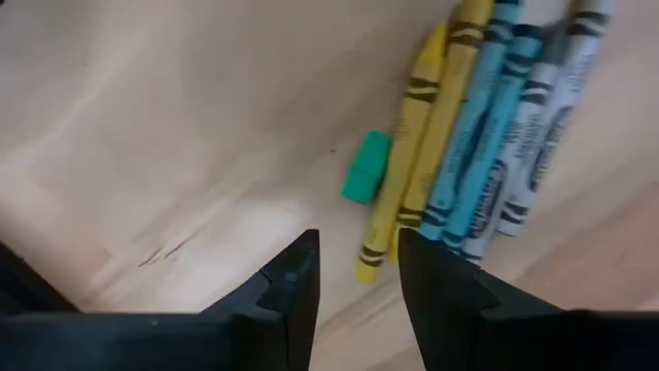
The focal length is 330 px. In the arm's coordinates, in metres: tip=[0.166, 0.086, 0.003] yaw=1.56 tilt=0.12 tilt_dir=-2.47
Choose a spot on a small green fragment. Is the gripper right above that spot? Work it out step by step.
Small green fragment: at (367, 179)
Where the gripper would land: (362, 233)
Error right in the image ≈ 0.001 m
Error up in the image ≈ 0.020 m
Image right, in the arm's axes = (cos(yaw), sin(yaw)) = (cos(1.56), sin(1.56)) = (0.011, 1.000)
Image up, in the arm's axes = (-sin(yaw), cos(yaw)) = (-1.000, 0.011)
Move = error right * image right + error up * image up = 0.001 * (0.011, 1.000) + 0.020 * (-1.000, 0.011) = (-0.020, 0.001) m
New position = tip + move = (0.166, 0.086) + (-0.020, 0.001) = (0.146, 0.087) m
Length of the move = sqrt((-0.020)^2 + 0.001^2) = 0.02002 m
Lined up (within 0.02 m)? 0.02002 >= 0.02, so no
